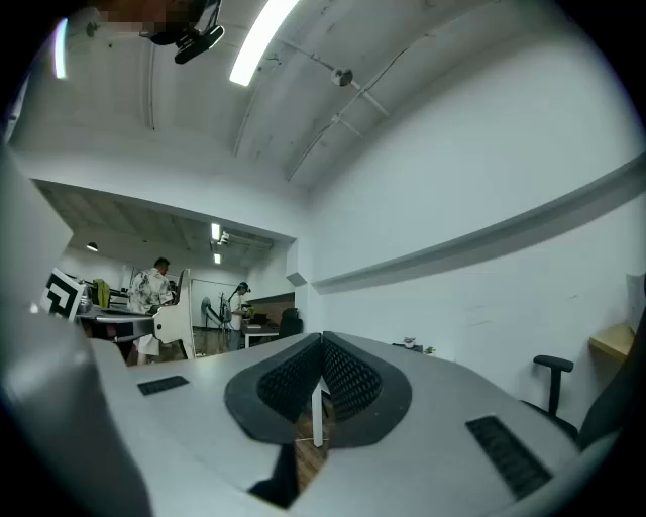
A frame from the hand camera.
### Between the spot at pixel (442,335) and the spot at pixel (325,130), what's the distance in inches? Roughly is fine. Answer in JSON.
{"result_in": 92}

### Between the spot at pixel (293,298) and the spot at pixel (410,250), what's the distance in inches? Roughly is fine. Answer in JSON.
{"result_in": 91}

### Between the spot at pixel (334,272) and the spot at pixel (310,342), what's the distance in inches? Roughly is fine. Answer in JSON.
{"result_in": 62}

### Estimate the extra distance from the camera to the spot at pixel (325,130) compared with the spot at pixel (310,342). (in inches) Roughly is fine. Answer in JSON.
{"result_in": 57}

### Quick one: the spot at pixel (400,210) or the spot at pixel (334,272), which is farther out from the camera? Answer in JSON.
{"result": "spot at pixel (334,272)"}

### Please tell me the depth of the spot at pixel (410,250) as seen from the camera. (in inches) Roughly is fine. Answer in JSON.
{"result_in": 39}

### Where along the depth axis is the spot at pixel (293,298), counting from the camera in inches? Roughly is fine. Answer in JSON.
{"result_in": 110}

